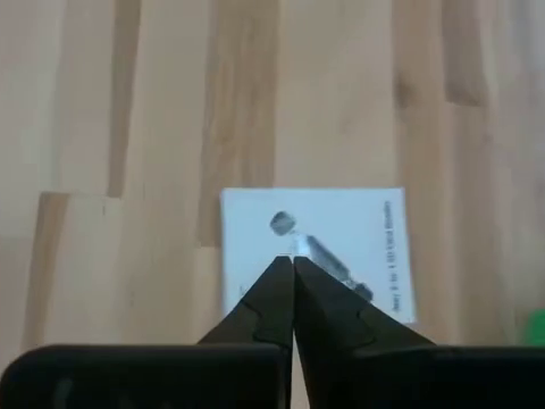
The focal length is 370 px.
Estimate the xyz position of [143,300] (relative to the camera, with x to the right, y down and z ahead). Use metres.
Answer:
(-0.072, 0.054, 0.203)

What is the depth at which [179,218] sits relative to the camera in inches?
8.46

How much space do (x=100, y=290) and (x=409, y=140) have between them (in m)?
0.222

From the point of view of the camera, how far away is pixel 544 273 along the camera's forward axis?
0.913 feet

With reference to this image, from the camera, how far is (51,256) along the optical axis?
0.194 meters

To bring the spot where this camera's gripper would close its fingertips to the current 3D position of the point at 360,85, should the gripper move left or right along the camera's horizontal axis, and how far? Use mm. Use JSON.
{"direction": "right", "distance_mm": 55}

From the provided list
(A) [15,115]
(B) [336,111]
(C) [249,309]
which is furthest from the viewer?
(B) [336,111]

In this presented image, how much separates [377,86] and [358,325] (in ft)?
0.761

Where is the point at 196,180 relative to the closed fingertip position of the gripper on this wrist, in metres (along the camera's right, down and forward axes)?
(-0.052, -0.034, 0.111)

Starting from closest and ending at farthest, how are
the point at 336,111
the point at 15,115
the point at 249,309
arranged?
the point at 249,309 → the point at 15,115 → the point at 336,111

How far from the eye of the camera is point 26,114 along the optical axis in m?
0.201

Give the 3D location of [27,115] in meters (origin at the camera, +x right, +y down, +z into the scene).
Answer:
(-0.138, -0.050, 0.201)

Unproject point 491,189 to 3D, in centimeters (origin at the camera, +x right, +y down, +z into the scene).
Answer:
(16.0, -1.1, 27.7)

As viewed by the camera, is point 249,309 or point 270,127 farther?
point 270,127

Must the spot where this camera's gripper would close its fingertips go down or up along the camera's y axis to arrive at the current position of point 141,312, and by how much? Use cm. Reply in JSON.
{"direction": "down", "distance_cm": 4.1}

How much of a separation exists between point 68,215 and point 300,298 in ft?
0.545

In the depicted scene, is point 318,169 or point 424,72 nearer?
point 318,169

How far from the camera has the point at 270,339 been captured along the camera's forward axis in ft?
0.198

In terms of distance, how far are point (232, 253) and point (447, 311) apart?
0.500ft

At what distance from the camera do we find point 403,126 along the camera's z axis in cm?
26.5

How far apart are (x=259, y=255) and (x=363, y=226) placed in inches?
2.83

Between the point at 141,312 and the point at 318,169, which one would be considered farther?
the point at 318,169

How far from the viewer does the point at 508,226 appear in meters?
0.276

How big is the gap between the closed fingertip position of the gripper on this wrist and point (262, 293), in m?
0.031

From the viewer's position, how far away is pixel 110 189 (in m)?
0.207

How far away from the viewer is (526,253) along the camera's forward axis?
0.277 meters

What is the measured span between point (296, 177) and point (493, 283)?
0.160 metres
